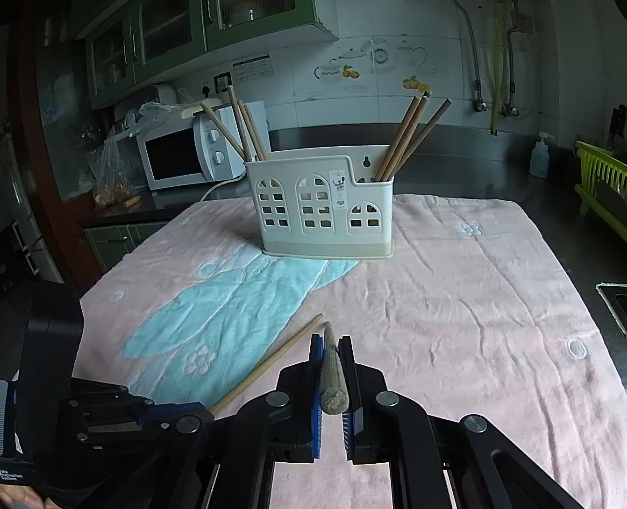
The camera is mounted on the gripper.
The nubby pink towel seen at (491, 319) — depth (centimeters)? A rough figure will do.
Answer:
26
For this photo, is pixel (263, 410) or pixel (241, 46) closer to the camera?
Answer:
pixel (263, 410)
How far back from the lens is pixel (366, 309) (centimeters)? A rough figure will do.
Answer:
31
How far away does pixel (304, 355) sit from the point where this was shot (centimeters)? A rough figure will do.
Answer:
26
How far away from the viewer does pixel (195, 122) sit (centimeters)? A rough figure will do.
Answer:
81
